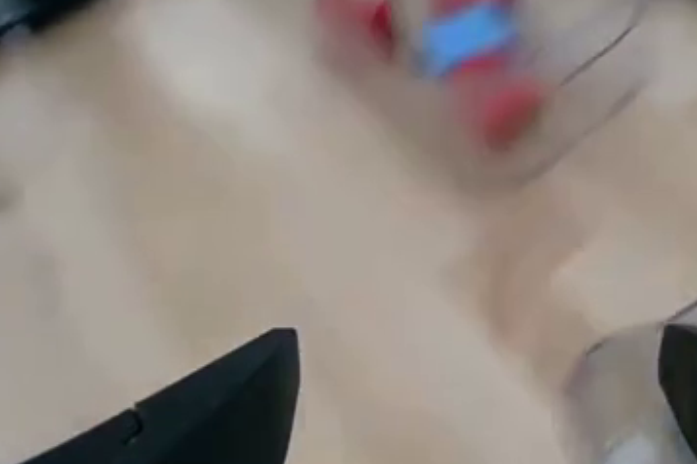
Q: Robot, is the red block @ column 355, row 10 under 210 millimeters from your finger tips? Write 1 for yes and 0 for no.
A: 0
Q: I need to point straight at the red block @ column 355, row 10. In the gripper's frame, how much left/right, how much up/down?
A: 62 millimeters to the left; 57 millimeters up
